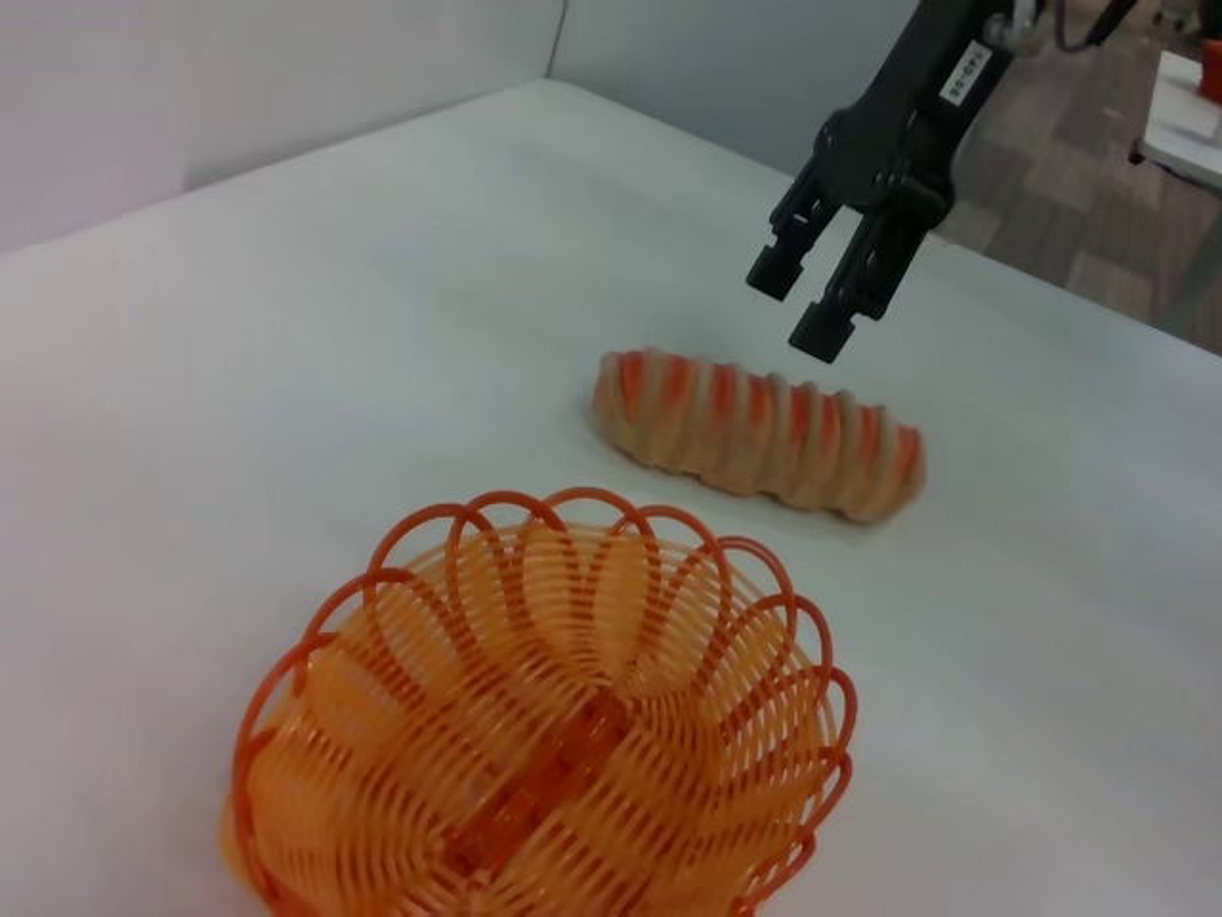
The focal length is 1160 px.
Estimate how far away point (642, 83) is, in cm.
87.8
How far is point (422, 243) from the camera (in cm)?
57.8
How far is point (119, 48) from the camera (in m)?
0.470
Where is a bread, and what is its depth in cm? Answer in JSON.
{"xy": [755, 430], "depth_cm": 44.8}
